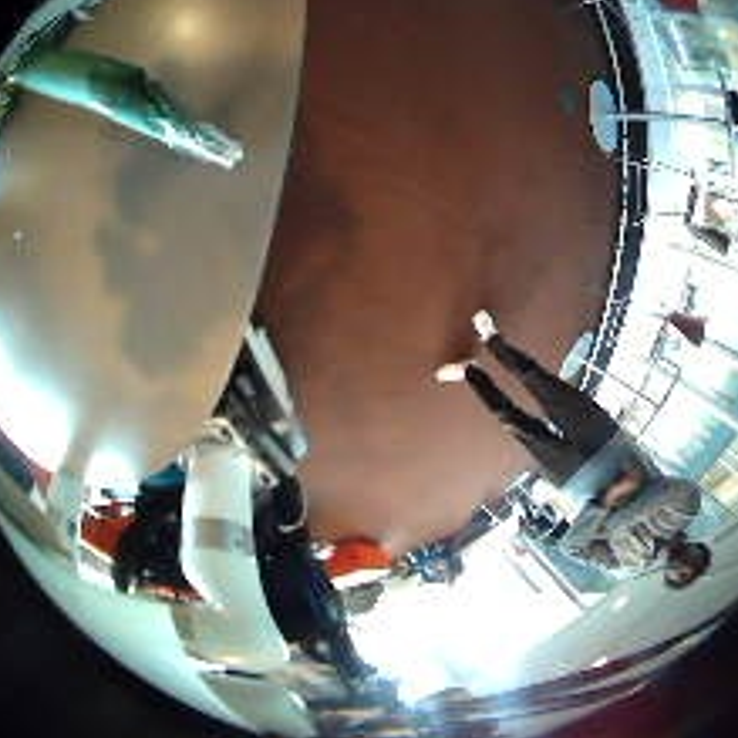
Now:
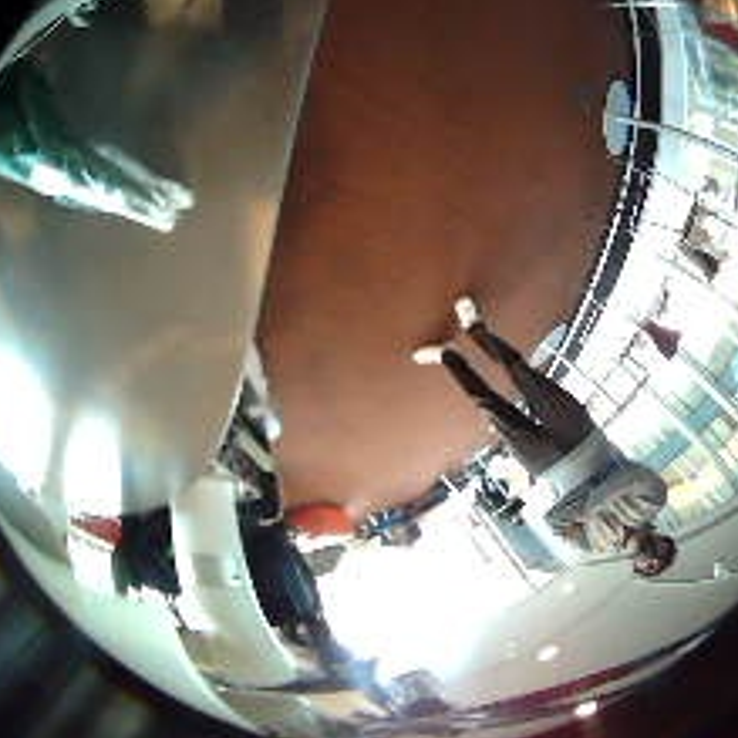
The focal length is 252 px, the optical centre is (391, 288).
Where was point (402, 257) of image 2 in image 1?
[413, 275]
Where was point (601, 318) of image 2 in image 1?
[626, 319]
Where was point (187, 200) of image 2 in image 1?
[232, 152]
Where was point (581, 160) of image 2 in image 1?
[575, 160]
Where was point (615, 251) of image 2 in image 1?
[627, 248]
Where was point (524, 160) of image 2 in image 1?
[517, 170]
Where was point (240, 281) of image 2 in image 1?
[256, 198]
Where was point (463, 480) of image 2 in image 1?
[505, 508]
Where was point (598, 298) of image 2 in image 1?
[619, 299]
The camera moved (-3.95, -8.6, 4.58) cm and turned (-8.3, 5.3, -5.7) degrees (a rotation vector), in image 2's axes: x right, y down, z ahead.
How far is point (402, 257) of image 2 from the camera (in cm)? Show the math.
Same point in image 1: (413, 275)
Lens distortion: small
With the camera's turn undone = (413, 275) rotated by (8.3, -5.3, 5.7) degrees = (393, 239)
Parallax in y = 239 - 257 = -18 px
Pixels from centre = 239 - 288 = -49 px
Depth = (focal length * move down - pixels from centre * move ahead) / parallax = (252 * (-8.6) - (-49) * 4.58) / (-18) = (-2167.2 - (-224.42)) / (-18) = -1942.78 / (-18) = 107.9 cm
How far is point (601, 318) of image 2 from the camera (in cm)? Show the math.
Same point in image 1: (626, 319)
Lens distortion: too large to triangulate
Depth by eye ≈ 220.3 cm
